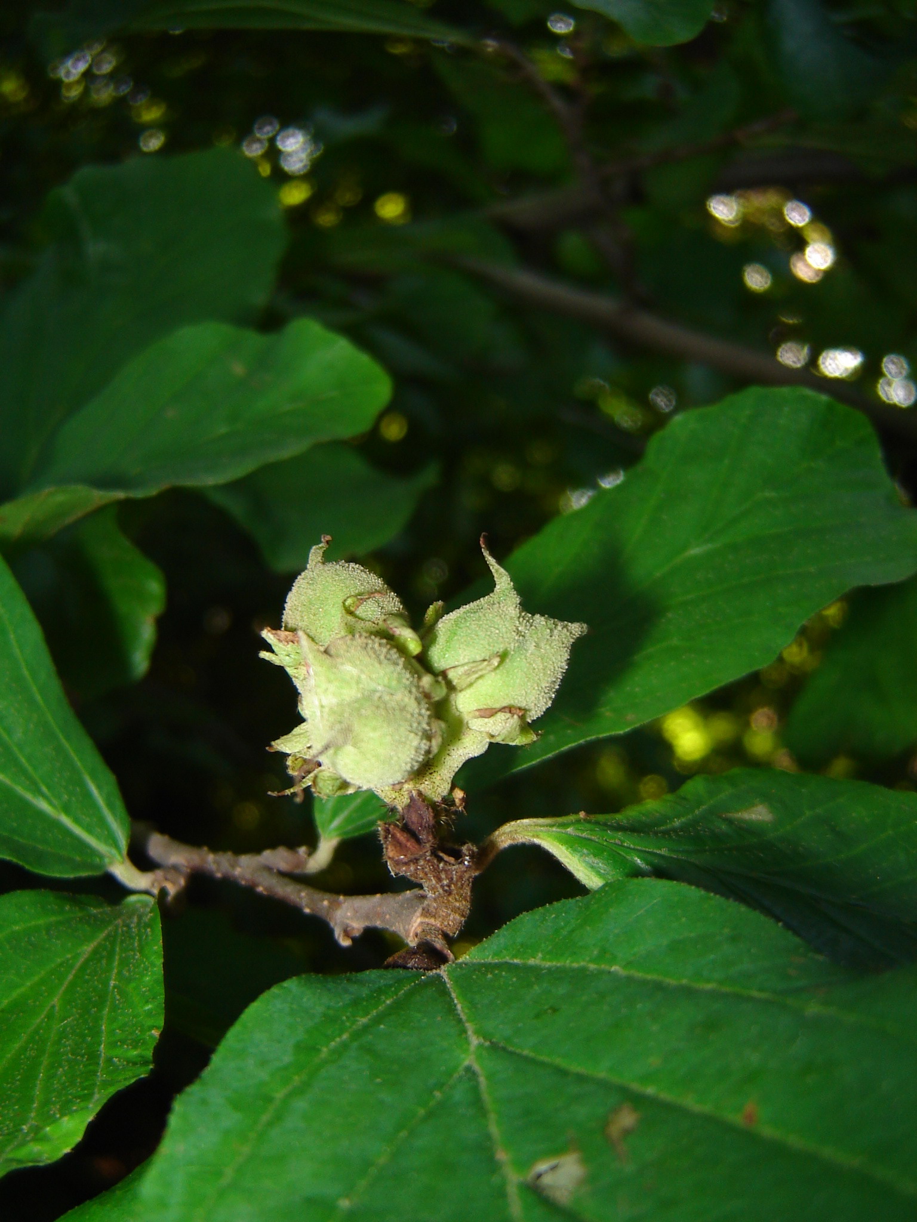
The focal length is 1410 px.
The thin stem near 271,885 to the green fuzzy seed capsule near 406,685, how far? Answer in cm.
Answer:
3.4 cm
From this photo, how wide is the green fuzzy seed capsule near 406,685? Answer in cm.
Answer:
2.1 cm
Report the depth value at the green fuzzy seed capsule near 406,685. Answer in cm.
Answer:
10.6 cm
